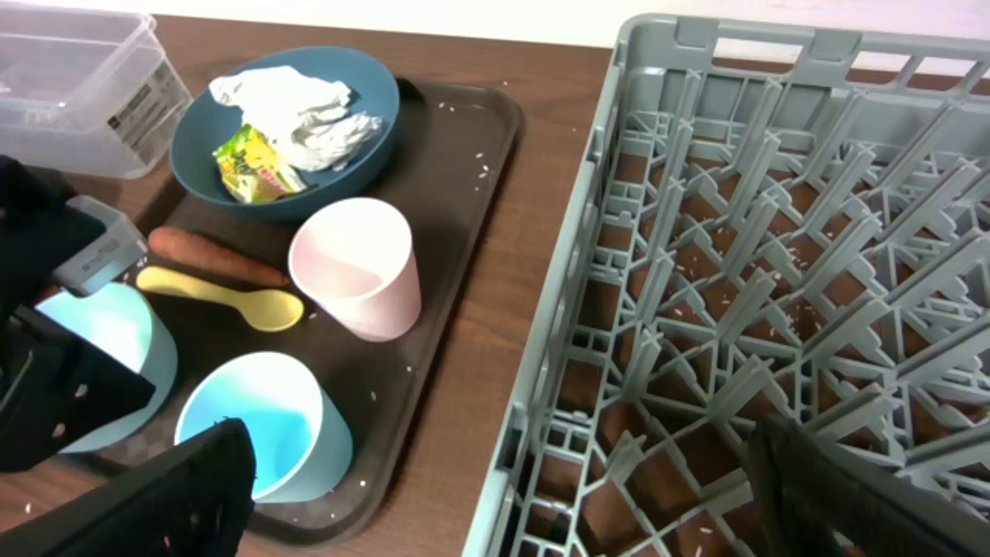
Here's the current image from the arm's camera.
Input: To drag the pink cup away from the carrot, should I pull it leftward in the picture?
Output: no
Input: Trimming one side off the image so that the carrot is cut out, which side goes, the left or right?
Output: left
